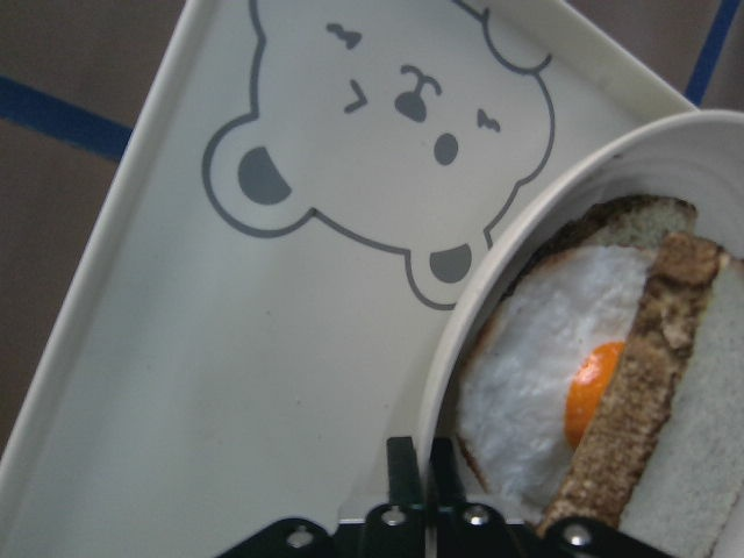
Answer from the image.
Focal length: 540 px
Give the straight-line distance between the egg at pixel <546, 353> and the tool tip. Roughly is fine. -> about 54 mm
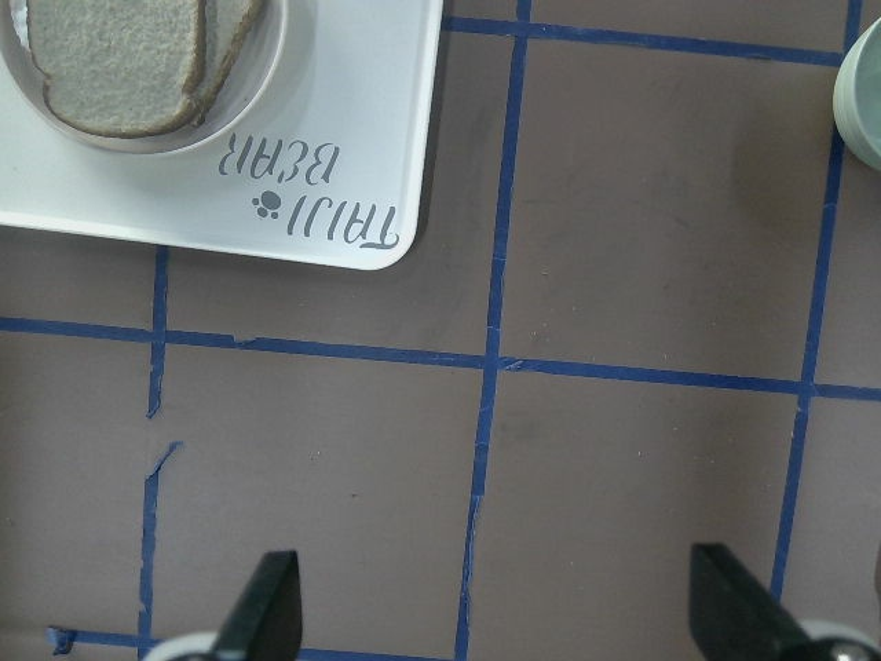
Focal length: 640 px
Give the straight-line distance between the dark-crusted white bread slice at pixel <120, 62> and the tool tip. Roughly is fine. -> about 417 mm
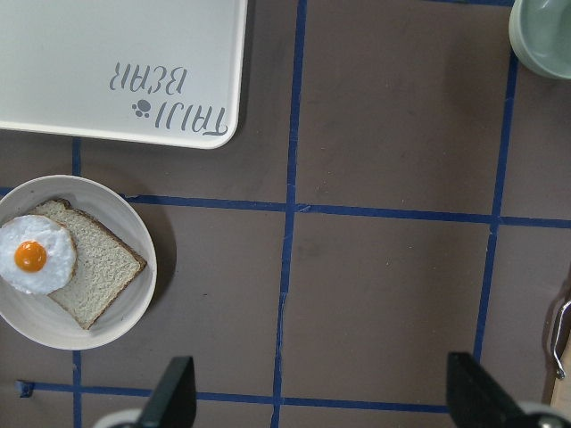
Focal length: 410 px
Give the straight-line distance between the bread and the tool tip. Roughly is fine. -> about 374 mm
